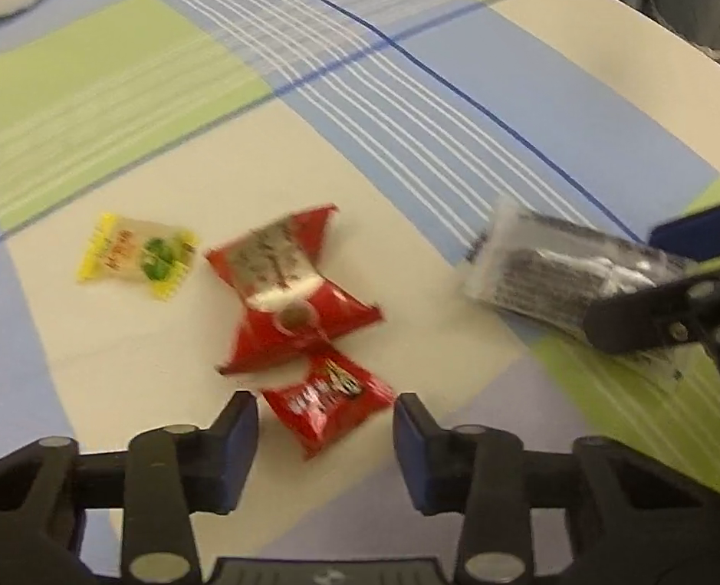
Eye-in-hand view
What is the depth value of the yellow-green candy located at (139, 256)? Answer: Roughly 20.5 cm from the viewpoint.
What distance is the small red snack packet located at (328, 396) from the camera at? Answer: Maybe 16.6 cm.
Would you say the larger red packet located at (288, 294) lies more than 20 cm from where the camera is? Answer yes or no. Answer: no
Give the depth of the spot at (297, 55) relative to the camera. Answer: The spot at (297, 55) sits about 28.6 cm away.
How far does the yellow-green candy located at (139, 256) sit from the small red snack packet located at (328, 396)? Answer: approx 9.5 cm
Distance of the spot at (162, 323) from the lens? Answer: About 19.8 cm from the camera.
